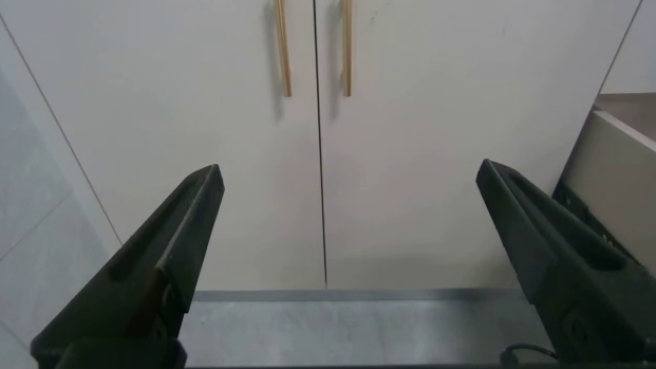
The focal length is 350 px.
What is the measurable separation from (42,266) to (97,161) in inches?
7.27

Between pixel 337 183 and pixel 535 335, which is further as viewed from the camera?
pixel 535 335

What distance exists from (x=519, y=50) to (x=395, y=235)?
0.353 meters

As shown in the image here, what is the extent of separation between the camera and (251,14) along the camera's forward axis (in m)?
0.424

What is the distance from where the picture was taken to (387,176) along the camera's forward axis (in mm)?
564

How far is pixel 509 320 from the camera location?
2.588ft

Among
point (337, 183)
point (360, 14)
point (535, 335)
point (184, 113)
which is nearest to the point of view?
point (360, 14)

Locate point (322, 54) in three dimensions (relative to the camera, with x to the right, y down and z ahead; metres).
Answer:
(-0.007, -0.169, 0.451)

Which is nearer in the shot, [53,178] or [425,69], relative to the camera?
[425,69]

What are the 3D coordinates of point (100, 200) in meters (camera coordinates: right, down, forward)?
(-0.397, 0.028, 0.595)

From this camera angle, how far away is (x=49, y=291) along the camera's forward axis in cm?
54.1

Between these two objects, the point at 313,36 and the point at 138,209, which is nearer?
the point at 313,36

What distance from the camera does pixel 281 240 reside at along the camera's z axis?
0.652 meters

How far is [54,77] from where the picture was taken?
1.550 feet

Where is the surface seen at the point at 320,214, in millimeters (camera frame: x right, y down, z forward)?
(-14, 53, 613)

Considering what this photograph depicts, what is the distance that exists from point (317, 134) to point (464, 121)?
0.713ft

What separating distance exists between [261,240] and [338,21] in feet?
1.327

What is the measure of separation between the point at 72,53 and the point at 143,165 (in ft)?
0.588

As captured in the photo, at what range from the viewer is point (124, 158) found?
0.545 m

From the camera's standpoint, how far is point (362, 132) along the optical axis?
51.8 cm

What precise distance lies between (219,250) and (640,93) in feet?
2.370

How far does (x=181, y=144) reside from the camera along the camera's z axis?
0.530 m

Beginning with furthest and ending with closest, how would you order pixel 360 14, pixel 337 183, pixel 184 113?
1. pixel 337 183
2. pixel 184 113
3. pixel 360 14
